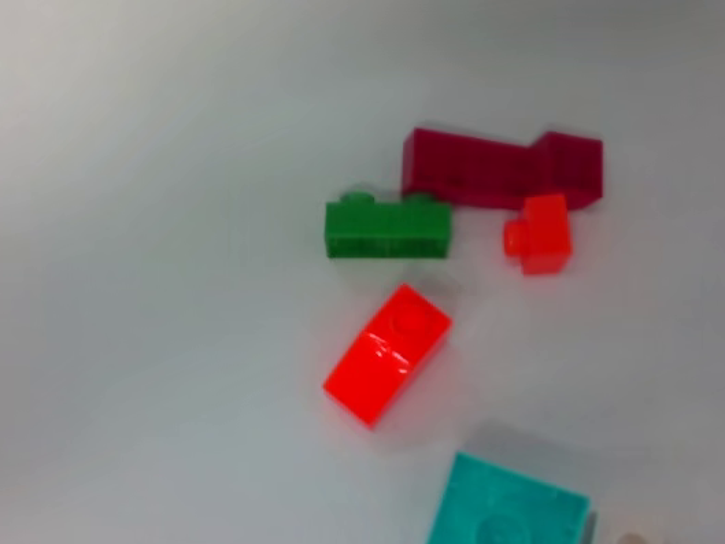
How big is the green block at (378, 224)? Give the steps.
True size ≈ 3.1 cm
Edges: (325, 224), (450, 224)
Apparent size = 450 − 325 = 125 px
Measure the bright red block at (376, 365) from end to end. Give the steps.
True size ≈ 3.2 cm
Edges: (345, 406), (427, 301)
Apparent size = √((427 − 345)² + (406 − 301)²) = 133 px
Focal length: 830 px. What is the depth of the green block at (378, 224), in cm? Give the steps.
Distance from the camera = focal length × true size / apparent size = 830 × 3.1 / 125 = 20.6 cm
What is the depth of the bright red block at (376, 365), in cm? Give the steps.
Distance from the camera = focal length × true size / apparent size = 830 × 3.2 / 133 = 20.0 cm
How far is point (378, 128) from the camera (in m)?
0.225
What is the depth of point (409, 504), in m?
0.200
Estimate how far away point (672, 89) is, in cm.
22.0
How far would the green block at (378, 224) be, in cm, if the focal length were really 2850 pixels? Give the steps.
Distance from the camera = focal length × true size / apparent size = 2850 × 3.1 / 125 = 70.7 cm
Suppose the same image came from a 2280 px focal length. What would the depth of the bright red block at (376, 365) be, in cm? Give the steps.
Distance from the camera = focal length × true size / apparent size = 2280 × 3.2 / 133 = 54.9 cm
